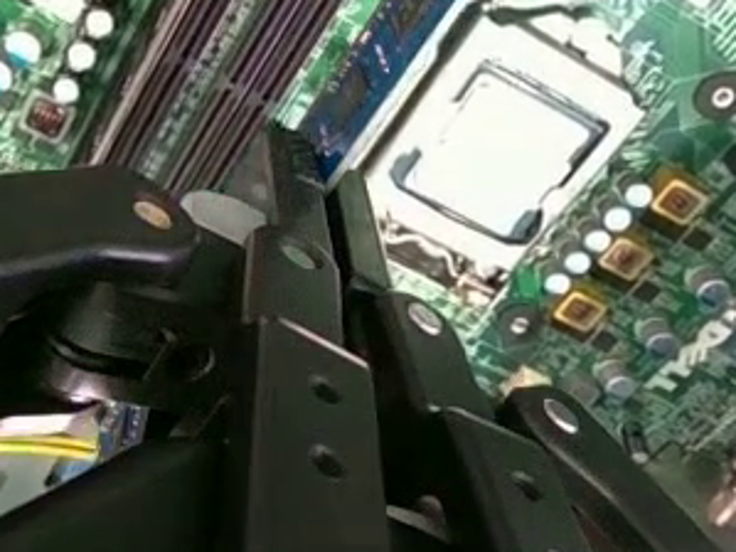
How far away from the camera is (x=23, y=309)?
107 mm

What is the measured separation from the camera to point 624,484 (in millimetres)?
121

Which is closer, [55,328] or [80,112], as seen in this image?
[55,328]

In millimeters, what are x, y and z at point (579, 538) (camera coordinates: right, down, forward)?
(20, 25, 96)

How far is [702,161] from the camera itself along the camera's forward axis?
0.807 ft

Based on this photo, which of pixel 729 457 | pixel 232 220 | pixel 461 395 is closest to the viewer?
pixel 461 395

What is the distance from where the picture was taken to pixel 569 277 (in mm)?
257

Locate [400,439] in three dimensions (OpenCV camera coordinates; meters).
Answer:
(0.003, 0.019, 0.113)

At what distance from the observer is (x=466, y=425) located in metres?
0.106

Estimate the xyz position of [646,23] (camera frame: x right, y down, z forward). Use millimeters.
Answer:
(61, -56, 225)

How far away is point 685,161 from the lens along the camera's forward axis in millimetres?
246

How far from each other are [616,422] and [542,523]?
8.04 inches

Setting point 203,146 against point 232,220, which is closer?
point 232,220

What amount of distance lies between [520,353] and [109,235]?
7.23 inches

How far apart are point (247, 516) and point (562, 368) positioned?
0.212 metres

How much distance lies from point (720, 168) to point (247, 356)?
180 millimetres

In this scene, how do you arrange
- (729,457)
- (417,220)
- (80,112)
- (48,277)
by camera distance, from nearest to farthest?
(48,277) → (80,112) → (417,220) → (729,457)

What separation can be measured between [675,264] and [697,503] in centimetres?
8.5

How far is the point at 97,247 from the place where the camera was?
0.339ft

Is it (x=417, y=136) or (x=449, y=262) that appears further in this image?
(x=449, y=262)

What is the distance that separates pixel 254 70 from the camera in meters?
0.218

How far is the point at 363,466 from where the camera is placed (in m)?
0.088

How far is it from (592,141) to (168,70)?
0.099 meters
